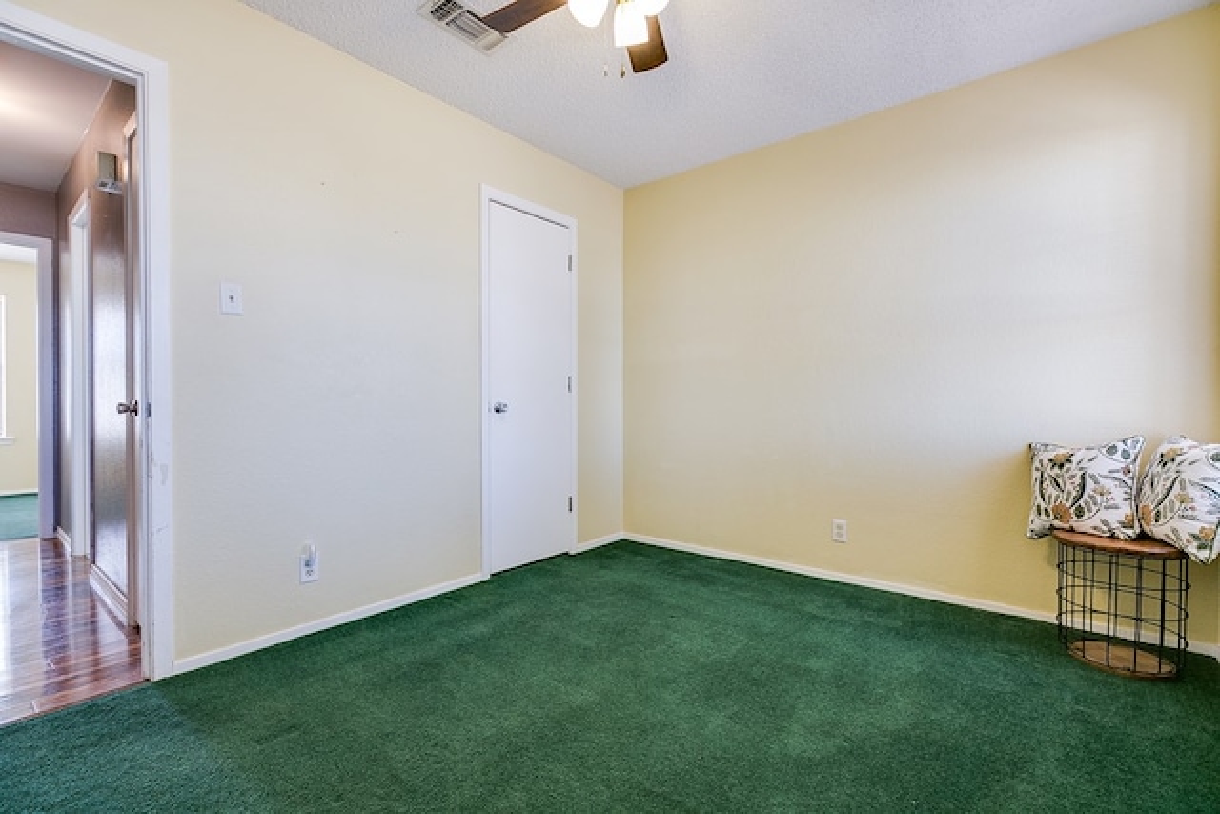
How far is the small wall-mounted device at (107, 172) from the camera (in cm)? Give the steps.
Endpoints: (110, 152), (108, 193)
Actual size ≈ 19.8 cm
Size in the image = √((110 − 108)² + (193 − 152)²) = 41 px
Focal length ≈ 550 px
Distance from the camera = focal length × actual size / size in the image = 550 × 19.8 / 41 = 265.6 cm
